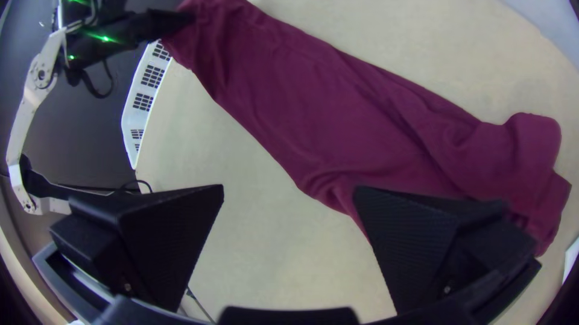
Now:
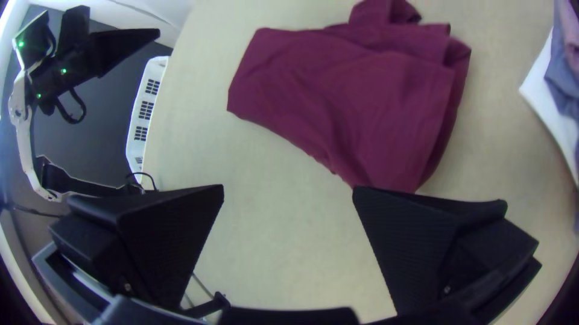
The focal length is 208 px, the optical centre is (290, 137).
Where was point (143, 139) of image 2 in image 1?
[142, 110]
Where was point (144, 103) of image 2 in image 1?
[149, 67]
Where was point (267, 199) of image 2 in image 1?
[325, 295]
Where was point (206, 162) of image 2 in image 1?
[236, 215]
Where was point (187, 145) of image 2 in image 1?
[205, 172]
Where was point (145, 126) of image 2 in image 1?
[146, 95]
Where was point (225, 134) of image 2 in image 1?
[274, 197]
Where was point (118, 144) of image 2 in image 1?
[115, 104]
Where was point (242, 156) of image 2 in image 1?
[299, 239]
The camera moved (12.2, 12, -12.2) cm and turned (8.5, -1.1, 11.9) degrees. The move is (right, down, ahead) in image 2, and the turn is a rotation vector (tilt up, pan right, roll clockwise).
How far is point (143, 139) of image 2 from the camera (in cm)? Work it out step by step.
In image 1: (142, 110)
Lens distortion: too large to triangulate
Depth ≈ 96.3 cm
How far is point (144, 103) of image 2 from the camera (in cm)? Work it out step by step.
In image 1: (149, 67)
Lens distortion: too large to triangulate
Depth ≈ 92.5 cm
